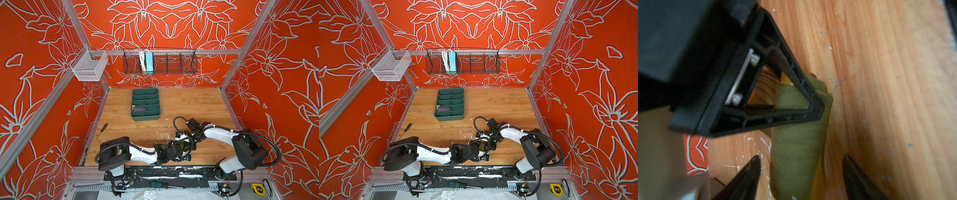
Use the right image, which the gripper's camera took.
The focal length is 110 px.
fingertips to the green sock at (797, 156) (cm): 1
